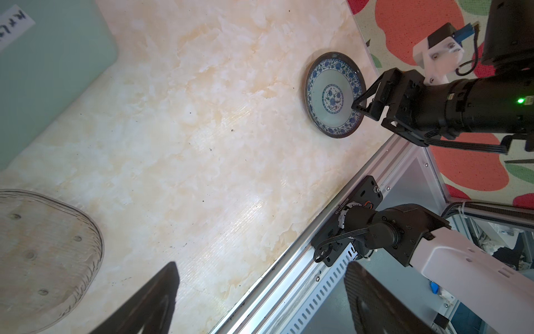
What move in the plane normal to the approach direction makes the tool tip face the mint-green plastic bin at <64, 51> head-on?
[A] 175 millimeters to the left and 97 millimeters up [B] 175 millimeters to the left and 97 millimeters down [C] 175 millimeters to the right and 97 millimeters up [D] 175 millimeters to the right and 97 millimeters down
A
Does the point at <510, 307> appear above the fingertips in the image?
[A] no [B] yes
A
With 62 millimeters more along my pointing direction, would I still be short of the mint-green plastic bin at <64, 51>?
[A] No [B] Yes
B
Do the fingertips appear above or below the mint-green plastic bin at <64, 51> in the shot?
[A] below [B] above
A
